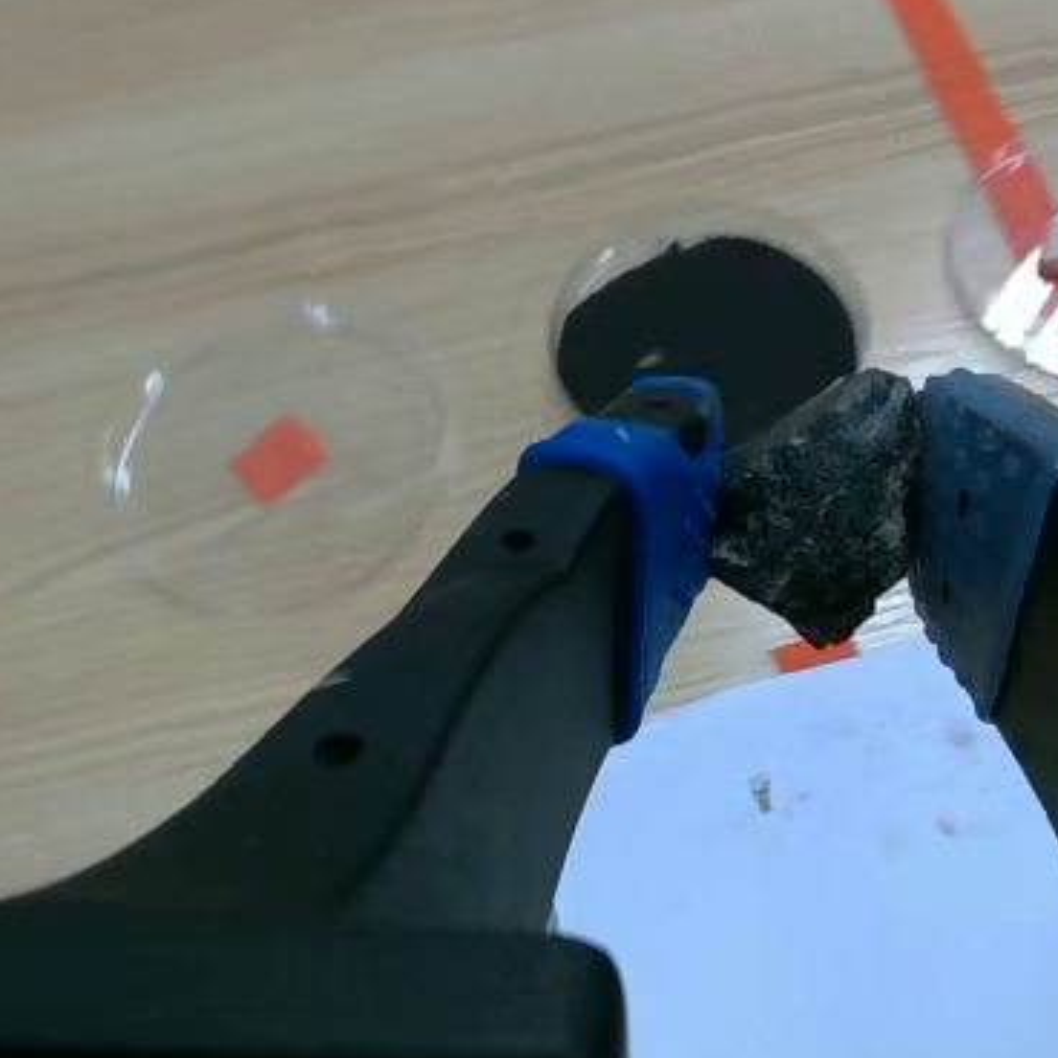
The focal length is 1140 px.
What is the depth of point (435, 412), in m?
0.311
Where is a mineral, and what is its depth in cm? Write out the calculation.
Position in the image: (820, 475)
Endpoints: (715, 495), (910, 513)
Span in pixels = √((910 − 715)² + (513 − 495)²) = 196 px
Real span ≈ 2.5 cm
Distance from the camera = focal length × real span / span in pixels = 1140 × 2.5 / 196 = 14.5 cm
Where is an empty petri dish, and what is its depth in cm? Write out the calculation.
Position in the image: (277, 452)
Endpoints: (127, 541), (435, 391)
Span in pixels = √((435 − 127)² + (541 − 391)²) = 343 px
Real span ≈ 8.8 cm
Distance from the camera = focal length × real span / span in pixels = 1140 × 8.8 / 343 = 29.2 cm
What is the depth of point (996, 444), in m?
0.123
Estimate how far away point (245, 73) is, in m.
0.378
